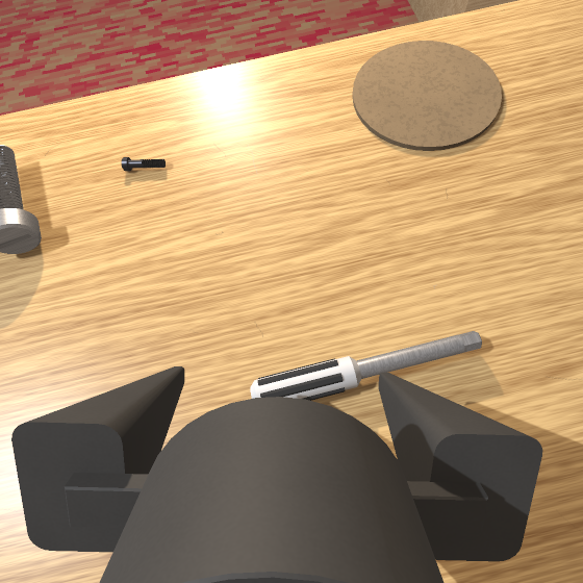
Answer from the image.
* **shallower of the bolt at (141, 163) and the screwdriver at (353, 371):** the screwdriver
* **the spot at (124, 300) farther than the spot at (327, 391) by:** 0.044 m
* **straight-line distance the spot at (124, 300) to the coaster at (426, 95):** 0.251 m
* **the spot at (131, 373) z distance from camera:** 0.250 m
* **the coaster at (426, 95) camera range:** 0.313 m
* **proximity winner the spot at (85, 76) vs the spot at (150, 296):** the spot at (150, 296)
* **camera depth of the spot at (565, 388):** 0.228 m
